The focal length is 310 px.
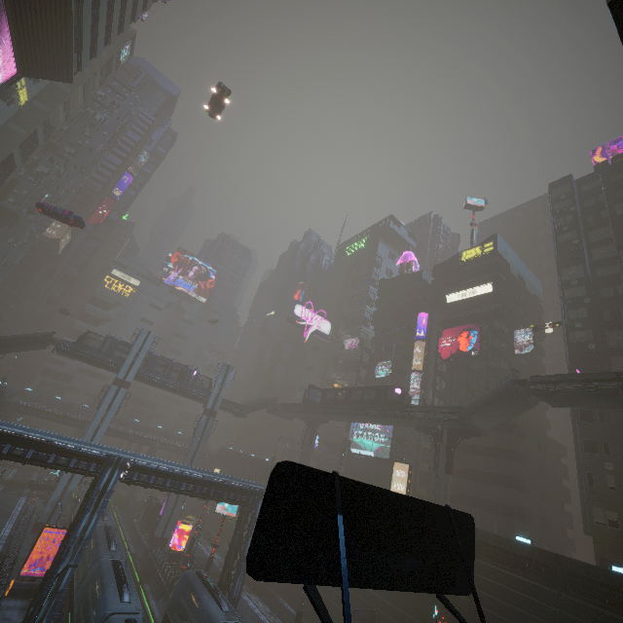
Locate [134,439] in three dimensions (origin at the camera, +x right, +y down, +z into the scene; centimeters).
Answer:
(-3797, 2751, 6694)

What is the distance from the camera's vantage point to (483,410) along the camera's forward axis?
31734mm

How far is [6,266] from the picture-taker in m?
62.2

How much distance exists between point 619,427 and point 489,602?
21.2 meters

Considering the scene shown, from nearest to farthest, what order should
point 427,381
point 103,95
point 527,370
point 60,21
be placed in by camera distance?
point 60,21 → point 527,370 → point 427,381 → point 103,95

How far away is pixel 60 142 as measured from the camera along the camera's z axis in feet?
217

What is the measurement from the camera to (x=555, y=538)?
3784cm

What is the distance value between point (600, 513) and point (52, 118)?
3608 inches

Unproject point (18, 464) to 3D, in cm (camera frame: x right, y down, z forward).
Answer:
(-6186, 3242, 6588)

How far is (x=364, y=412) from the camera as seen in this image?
43.6 meters

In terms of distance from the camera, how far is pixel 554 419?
234 feet

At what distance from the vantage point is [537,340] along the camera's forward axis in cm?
5384

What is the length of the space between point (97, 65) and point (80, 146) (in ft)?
60.5

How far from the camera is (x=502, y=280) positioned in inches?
1938

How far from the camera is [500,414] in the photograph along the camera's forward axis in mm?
32531

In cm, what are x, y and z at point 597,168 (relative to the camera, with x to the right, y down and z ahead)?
(4236, -2115, 4619)

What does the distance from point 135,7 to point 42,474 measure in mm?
77015

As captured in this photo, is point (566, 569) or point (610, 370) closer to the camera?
point (566, 569)

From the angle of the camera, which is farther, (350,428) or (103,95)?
(103,95)

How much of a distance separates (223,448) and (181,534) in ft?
73.3

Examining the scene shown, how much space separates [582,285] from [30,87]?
84562mm

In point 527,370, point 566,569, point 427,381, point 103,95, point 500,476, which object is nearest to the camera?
point 566,569

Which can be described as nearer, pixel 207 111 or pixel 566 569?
pixel 566 569
